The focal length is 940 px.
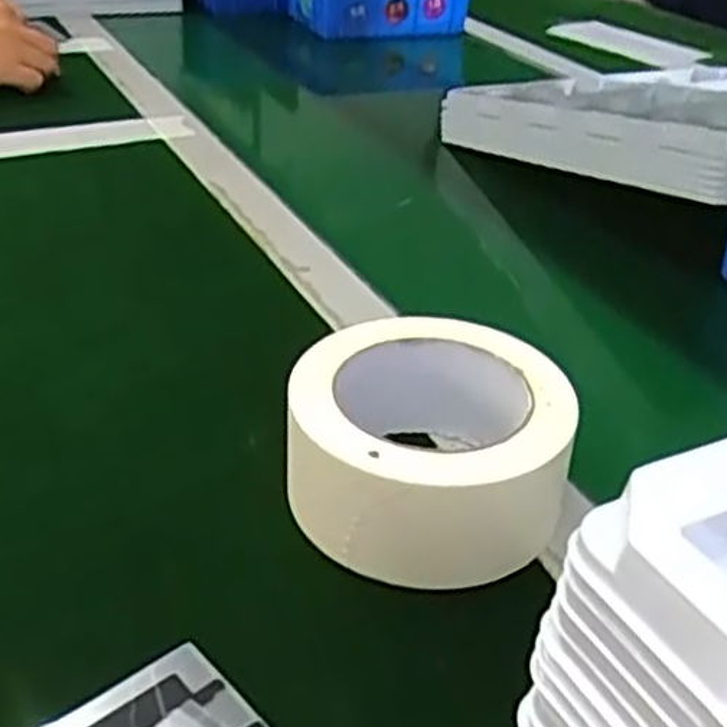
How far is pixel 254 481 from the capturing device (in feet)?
1.26

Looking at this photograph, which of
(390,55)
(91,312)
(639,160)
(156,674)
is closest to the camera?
(156,674)

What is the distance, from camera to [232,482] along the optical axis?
15.16 inches

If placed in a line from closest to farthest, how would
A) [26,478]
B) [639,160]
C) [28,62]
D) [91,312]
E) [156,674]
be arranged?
[156,674] < [26,478] < [91,312] < [639,160] < [28,62]

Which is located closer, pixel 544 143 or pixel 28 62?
pixel 544 143

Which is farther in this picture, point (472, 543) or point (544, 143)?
point (544, 143)

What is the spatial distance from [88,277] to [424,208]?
1.38 metres

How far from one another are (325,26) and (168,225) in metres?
0.54

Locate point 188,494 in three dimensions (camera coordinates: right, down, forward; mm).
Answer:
(-71, 53, 384)

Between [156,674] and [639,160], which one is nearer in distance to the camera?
[156,674]

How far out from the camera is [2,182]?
67.6 centimetres

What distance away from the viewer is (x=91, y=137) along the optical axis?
0.75 metres

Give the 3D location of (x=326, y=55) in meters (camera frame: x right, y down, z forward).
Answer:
(-0.044, -0.368, 1.110)

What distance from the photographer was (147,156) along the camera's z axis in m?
0.72

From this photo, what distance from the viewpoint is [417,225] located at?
190.7 centimetres

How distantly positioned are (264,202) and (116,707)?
1.279 ft

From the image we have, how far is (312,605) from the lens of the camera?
1.157ft

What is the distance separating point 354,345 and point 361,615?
10.8cm

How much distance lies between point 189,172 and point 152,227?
0.09 m

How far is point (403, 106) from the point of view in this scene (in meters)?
1.63

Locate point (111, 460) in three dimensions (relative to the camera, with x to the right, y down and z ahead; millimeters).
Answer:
(-107, 41, 400)

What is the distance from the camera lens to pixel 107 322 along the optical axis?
49.5 centimetres
